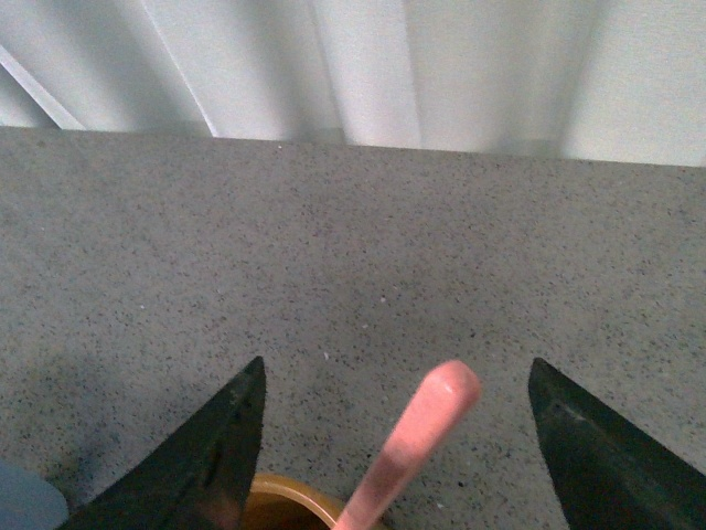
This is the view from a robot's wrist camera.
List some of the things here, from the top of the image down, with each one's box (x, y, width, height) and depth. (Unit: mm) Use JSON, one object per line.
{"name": "white curtain", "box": [0, 0, 706, 166], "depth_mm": 297}
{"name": "pink stick", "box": [333, 360, 148, 170], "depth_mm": 64}

